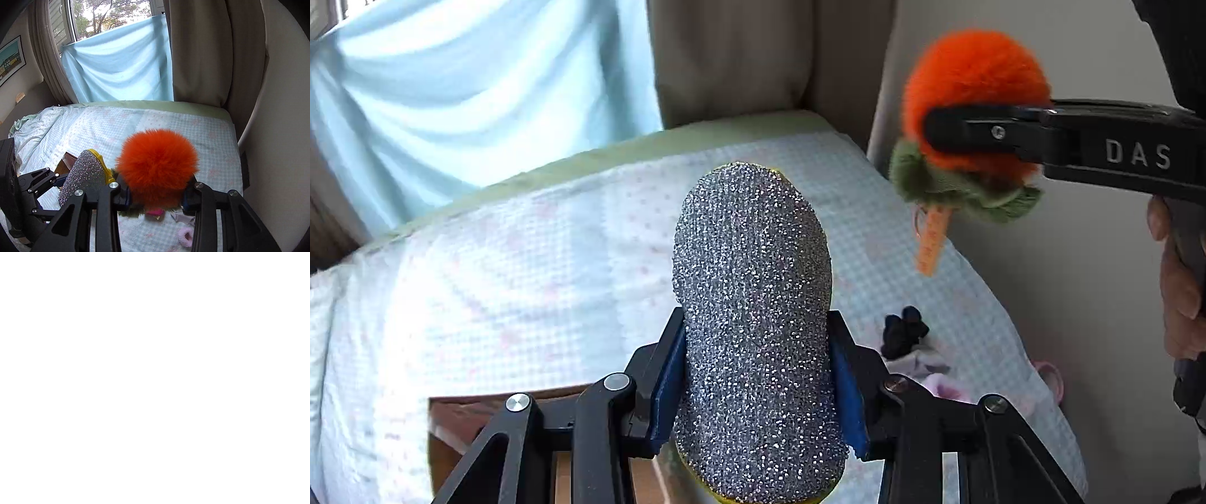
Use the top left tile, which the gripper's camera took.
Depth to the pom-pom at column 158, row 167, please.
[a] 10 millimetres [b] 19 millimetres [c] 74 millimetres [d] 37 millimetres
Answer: [c]
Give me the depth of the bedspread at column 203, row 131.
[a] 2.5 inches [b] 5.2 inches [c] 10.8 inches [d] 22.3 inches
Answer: [d]
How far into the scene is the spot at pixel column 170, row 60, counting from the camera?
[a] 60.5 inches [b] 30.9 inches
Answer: [b]
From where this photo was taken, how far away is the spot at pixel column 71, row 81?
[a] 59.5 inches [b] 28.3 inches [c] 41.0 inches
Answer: [c]
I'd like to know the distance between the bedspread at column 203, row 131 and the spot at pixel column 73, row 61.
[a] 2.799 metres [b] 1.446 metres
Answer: [b]
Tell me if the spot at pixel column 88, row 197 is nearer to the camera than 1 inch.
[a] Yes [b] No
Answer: [b]
